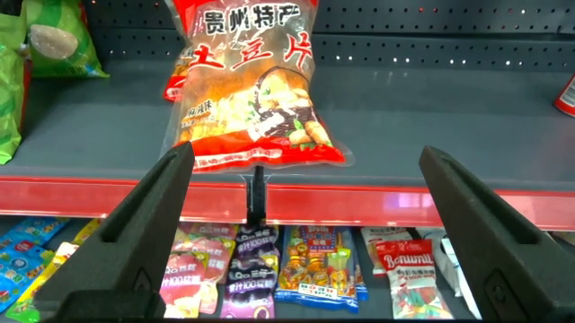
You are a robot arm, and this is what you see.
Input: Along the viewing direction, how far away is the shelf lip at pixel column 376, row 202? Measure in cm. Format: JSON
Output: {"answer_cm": 31.0}
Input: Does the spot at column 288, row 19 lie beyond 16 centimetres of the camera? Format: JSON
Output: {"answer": true}
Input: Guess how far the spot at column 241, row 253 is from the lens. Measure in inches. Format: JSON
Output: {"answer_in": 26.3}
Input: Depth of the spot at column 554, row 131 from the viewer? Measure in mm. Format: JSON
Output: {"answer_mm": 386}
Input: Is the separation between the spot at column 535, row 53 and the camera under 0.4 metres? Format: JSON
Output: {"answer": false}
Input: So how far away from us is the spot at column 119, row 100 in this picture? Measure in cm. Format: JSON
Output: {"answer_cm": 41.1}
